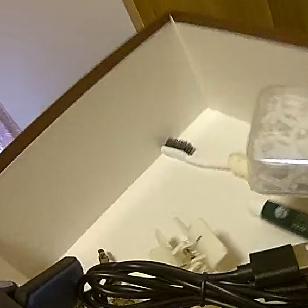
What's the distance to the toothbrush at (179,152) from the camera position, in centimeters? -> about 37.3 cm
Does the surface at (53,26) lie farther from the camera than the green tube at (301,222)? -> yes
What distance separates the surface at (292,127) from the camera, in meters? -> about 0.189 m
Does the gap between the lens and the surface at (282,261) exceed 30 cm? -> no
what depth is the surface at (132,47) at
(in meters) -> about 0.326 m
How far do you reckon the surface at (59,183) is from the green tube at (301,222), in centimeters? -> about 19.1 cm
